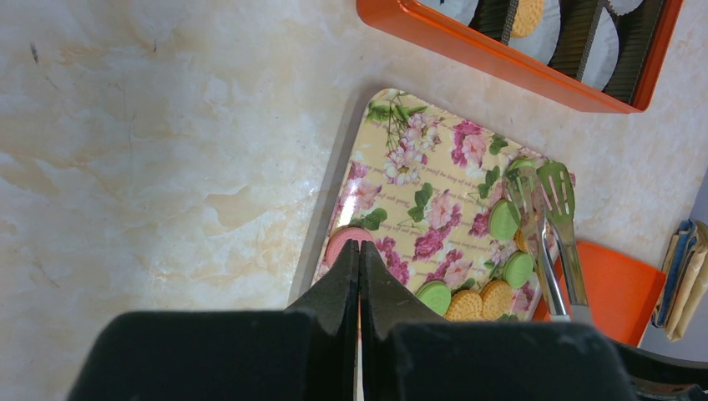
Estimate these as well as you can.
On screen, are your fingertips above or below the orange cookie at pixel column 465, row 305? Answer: above
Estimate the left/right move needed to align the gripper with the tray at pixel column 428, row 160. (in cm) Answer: right by 6.1 centimeters
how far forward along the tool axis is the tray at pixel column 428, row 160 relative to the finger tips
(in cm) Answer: about 15.3 centimeters
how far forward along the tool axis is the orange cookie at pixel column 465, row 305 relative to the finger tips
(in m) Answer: about 0.079 meters
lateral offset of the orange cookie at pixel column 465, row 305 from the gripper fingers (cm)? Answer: right by 11.1 centimeters
